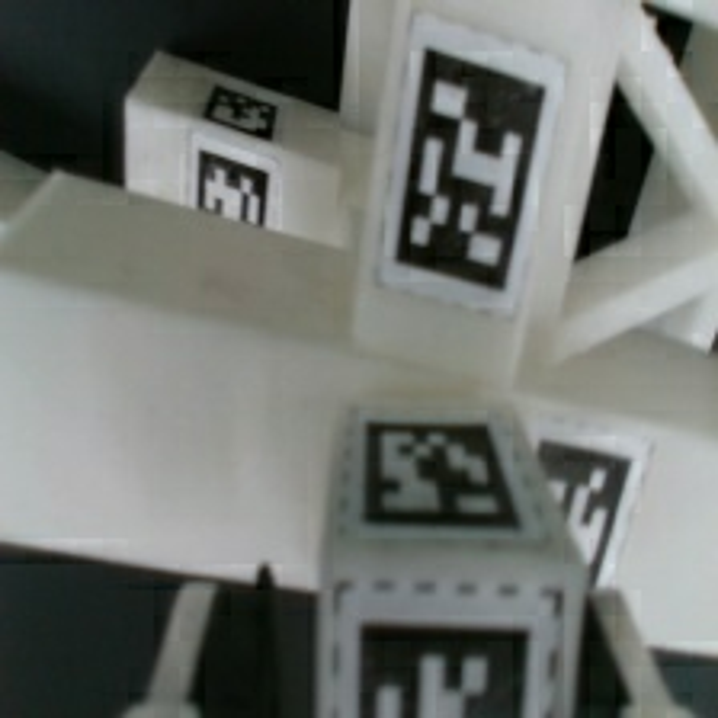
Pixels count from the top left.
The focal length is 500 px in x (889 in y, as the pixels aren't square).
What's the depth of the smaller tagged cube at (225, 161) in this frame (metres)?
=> 0.151 metres
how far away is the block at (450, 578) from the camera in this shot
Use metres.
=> 0.061 metres
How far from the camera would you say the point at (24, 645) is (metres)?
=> 0.219 metres
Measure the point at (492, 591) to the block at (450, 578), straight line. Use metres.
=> 0.005 metres
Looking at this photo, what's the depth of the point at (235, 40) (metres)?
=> 0.169 metres
